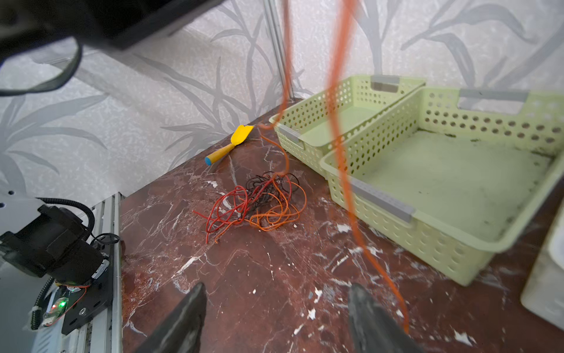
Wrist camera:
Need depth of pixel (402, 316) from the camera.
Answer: ~21.2 cm
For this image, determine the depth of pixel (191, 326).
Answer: ~7.6 cm
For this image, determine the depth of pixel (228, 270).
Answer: ~31.5 cm
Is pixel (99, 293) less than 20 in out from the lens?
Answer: Yes
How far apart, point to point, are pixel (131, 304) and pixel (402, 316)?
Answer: ~38.8 cm
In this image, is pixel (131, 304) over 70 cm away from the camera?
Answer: No
